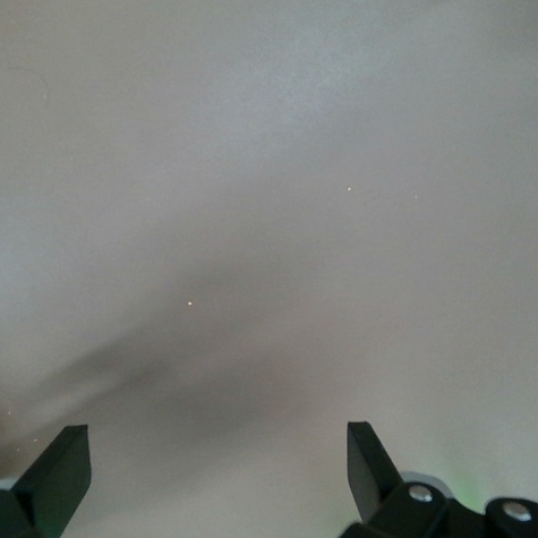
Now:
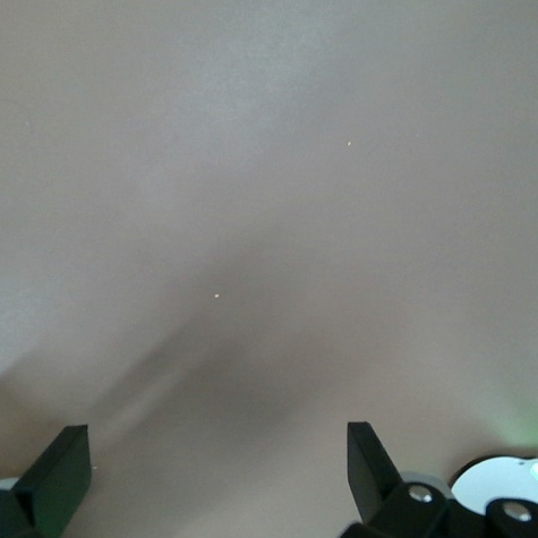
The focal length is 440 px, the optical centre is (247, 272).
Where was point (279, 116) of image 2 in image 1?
[288, 146]
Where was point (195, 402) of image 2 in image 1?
[146, 399]
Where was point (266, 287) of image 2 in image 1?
[239, 305]
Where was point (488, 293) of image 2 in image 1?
[449, 360]
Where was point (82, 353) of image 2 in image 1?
[47, 328]
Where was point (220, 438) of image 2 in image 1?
[162, 439]
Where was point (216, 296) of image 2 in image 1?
[189, 303]
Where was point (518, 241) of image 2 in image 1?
[488, 318]
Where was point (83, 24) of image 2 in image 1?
[120, 15]
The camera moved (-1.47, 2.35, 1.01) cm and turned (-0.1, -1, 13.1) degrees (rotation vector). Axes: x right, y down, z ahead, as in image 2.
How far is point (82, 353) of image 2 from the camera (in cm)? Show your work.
Match in image 1: (47, 328)
Lens distortion: small
Without the rotation = (47, 328) rotated by (0.1, 1, -13.1) degrees = (74, 369)
Disparity in y = 369 - 353 = 16 px
Pixels from centre = 369 - 272 = 97 px
Depth = (focal length * move down - pixels from centre * move ahead) / disparity = (440 * 2.35 - 97 * 1.01) / 16 = (1034 - 97.97) / 16 = 936.03 / 16 = 58.5 cm
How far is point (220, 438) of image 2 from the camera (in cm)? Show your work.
Match in image 1: (162, 439)
Lens distortion: small
Without the rotation = (162, 439) rotated by (0.1, 1, -13.1) degrees = (210, 452)
Disparity in y = 452 - 438 = 14 px
Pixels from centre = 452 - 272 = 180 px
Depth = (focal length * move down - pixels from centre * move ahead) / disparity = (440 * 2.35 - 180 * 1.01) / 14 = (1034 - 181.8) / 14 = 852.2 / 14 = 60.9 cm
